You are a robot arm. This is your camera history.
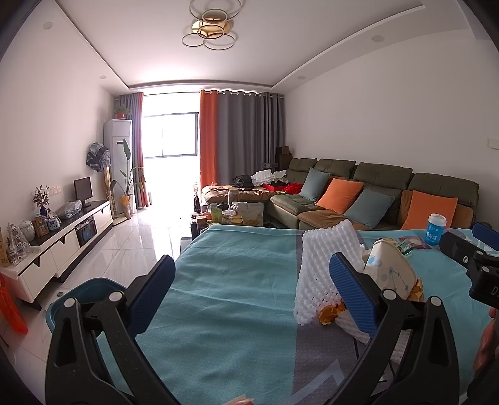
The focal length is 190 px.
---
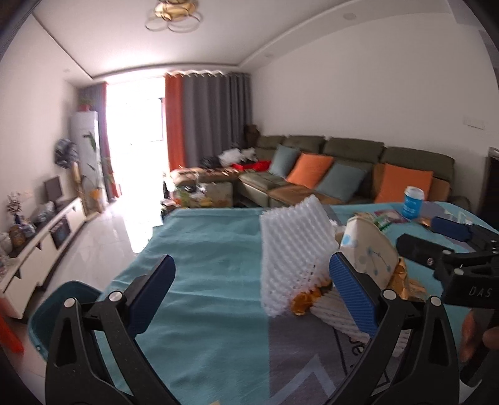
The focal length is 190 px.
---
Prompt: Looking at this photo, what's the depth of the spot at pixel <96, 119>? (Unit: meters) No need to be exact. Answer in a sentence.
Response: The camera's distance to the spot at pixel <96, 119> comes out to 2.3 metres.

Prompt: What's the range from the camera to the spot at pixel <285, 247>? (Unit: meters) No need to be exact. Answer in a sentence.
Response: Looking through the camera, the spot at pixel <285, 247> is about 0.2 metres away.

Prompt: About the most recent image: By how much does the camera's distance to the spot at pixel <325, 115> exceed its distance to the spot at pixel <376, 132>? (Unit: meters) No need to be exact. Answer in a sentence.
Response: The range offset of the spot at pixel <325, 115> beyond the spot at pixel <376, 132> is 0.6 metres.

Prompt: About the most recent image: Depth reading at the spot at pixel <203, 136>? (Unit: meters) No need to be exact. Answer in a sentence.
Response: The spot at pixel <203, 136> is at a depth of 3.6 metres.

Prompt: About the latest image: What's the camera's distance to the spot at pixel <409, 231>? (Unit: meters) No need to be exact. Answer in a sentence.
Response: Relative to the camera, the spot at pixel <409, 231> sits at a depth of 0.4 metres.

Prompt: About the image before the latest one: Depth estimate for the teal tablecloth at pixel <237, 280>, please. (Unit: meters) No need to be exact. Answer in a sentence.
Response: The photo places the teal tablecloth at pixel <237, 280> at a depth of 0.3 metres.

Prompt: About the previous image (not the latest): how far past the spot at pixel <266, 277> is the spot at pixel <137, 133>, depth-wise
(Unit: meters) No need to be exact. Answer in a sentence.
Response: The spot at pixel <137, 133> is more remote from the camera than the spot at pixel <266, 277> by 2.7 metres.

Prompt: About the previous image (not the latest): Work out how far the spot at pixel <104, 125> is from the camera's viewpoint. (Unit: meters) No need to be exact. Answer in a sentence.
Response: The camera depth at the spot at pixel <104, 125> is 2.5 metres.

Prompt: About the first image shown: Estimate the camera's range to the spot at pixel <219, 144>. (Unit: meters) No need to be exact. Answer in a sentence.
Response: Along the camera's viewing axis, the spot at pixel <219, 144> is 3.7 metres out.

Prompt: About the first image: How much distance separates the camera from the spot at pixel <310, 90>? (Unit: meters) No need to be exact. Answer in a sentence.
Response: The photo places the spot at pixel <310, 90> at a depth of 3.0 metres.

